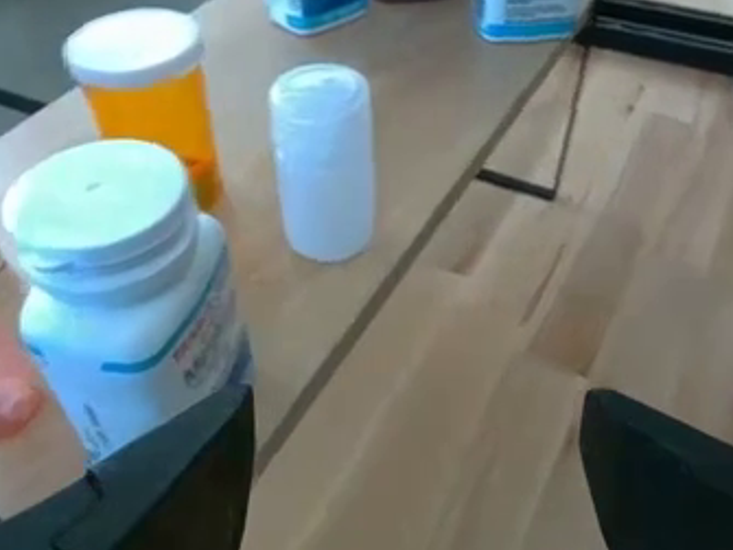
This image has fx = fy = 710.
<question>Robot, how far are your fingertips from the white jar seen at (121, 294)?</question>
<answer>The gap is 7.7 cm.</answer>
